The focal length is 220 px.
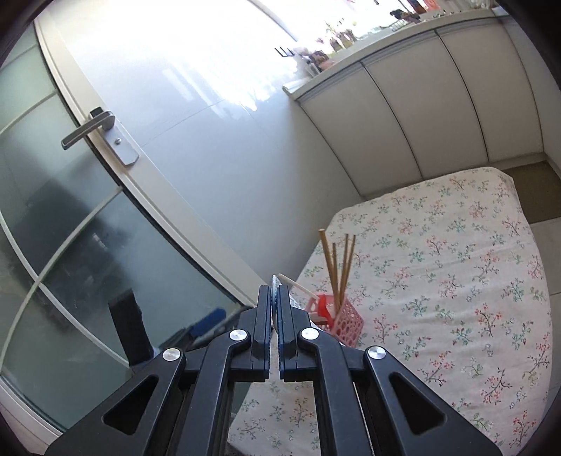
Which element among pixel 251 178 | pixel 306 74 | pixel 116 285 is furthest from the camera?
pixel 306 74

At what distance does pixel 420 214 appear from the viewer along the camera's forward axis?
18.10 inches

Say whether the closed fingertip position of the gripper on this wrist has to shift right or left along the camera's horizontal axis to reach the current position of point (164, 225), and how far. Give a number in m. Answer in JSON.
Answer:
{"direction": "left", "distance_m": 0.218}

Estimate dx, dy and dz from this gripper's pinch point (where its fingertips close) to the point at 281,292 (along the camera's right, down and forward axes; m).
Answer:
(0.003, -0.006, -0.014)

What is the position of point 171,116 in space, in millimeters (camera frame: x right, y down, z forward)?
(-318, -372, 538)

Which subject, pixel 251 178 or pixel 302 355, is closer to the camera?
pixel 302 355

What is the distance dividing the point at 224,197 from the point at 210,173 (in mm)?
87

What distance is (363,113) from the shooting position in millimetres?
818

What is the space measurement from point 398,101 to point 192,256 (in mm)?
985

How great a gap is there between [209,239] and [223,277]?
0.286 feet

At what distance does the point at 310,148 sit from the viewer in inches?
37.22

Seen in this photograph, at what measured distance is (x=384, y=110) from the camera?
75.0 cm

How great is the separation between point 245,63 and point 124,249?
0.947m

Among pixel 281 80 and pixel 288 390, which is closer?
pixel 288 390

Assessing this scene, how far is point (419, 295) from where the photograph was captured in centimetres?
32.8

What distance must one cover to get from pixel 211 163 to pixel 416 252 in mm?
609

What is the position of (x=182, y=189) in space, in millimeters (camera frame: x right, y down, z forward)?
(-253, -131, 548)

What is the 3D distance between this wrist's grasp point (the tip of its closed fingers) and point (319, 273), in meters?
0.462

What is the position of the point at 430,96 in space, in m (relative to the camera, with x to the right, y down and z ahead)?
(0.655, -0.591, 0.574)

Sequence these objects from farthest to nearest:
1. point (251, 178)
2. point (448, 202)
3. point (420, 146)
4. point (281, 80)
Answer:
point (281, 80)
point (420, 146)
point (251, 178)
point (448, 202)

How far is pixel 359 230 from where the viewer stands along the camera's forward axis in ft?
1.943

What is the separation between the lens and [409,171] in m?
0.894

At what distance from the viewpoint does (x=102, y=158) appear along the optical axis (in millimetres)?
308

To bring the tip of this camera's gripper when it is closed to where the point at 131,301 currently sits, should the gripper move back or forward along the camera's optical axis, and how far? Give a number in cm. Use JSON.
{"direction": "forward", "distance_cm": 2.7}

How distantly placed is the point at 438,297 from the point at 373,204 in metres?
0.391

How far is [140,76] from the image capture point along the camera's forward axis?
45.9 centimetres

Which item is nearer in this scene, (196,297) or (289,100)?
(196,297)
